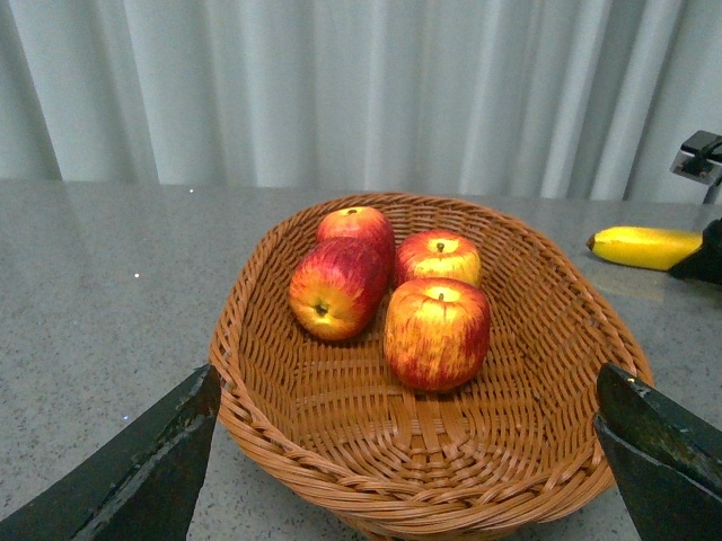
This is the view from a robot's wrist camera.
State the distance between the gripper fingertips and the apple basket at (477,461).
17.1 centimeters
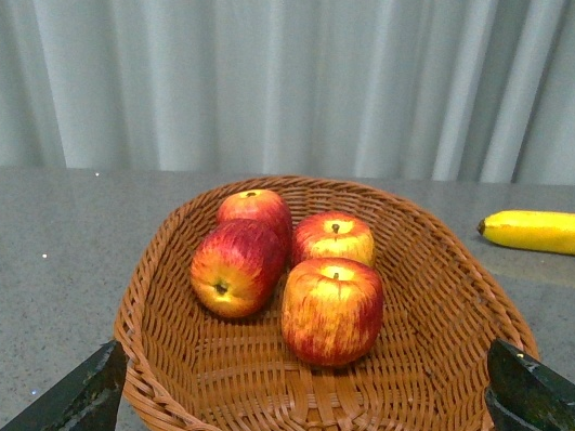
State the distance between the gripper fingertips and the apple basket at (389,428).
17.5 centimeters
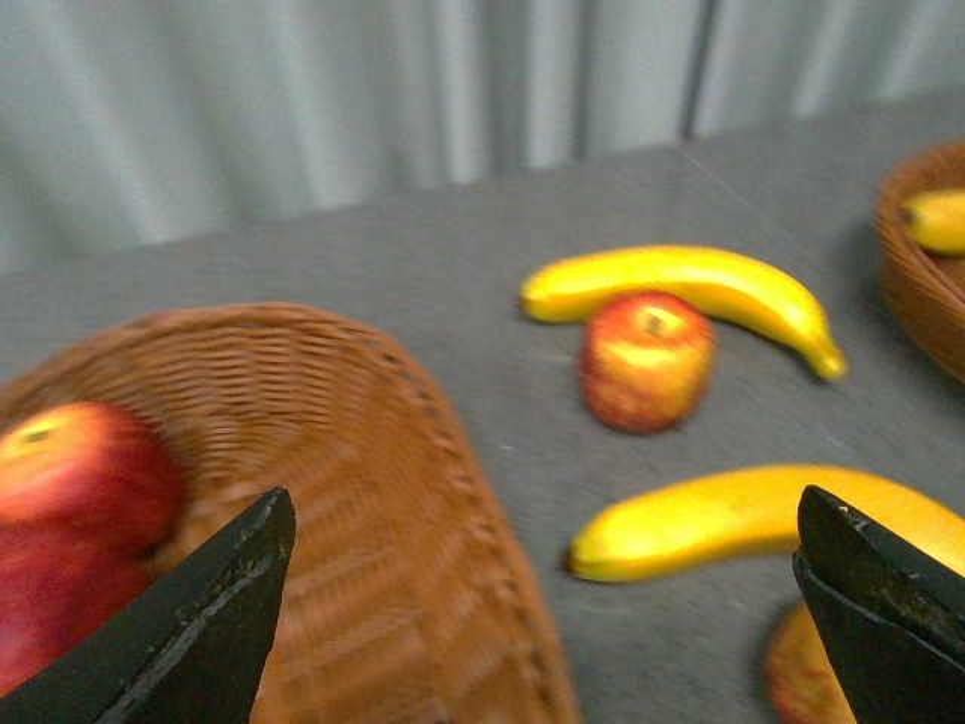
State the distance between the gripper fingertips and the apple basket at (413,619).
17.4 centimeters
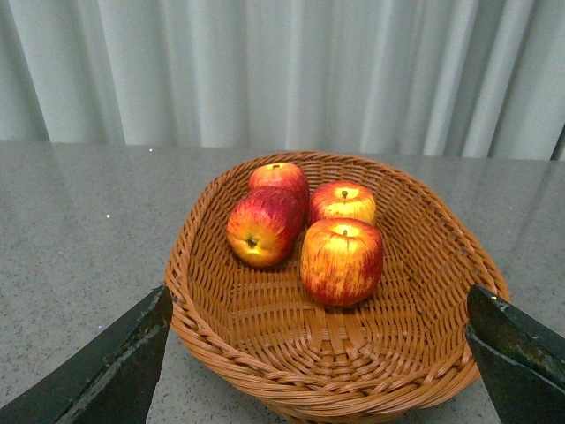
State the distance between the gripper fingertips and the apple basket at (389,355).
17.8 centimeters
